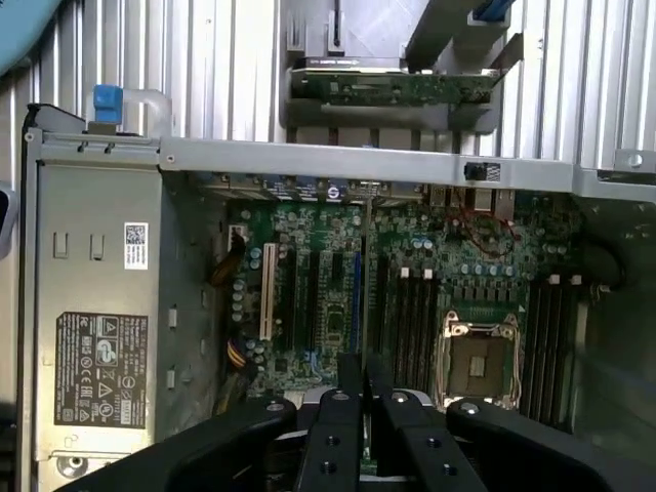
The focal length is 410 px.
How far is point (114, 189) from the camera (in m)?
0.22
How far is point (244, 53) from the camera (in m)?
0.38
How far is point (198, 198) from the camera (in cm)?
28.4
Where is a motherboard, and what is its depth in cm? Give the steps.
Position in the image: (420, 284)
Edges: (227, 294), (528, 298)
Size in the image = sqrt((528 - 227)^2 + (298 - 294)^2) = 301 px
Physical size ≈ 27.9 cm
Distance = focal length * physical size / size in the image = 410 * 27.9 / 301 = 38.0 cm
